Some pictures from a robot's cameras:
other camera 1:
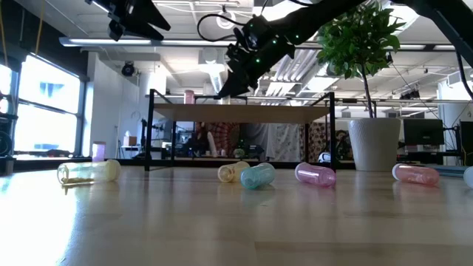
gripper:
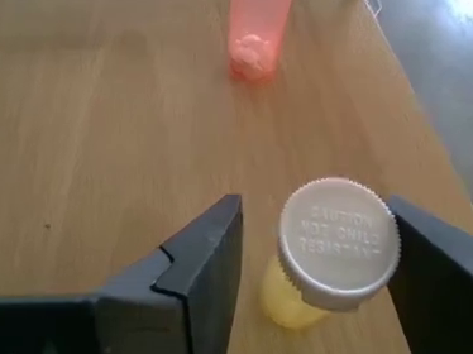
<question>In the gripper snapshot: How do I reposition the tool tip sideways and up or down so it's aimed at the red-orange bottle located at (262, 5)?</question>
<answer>1.6 cm left; 4.9 cm up</answer>
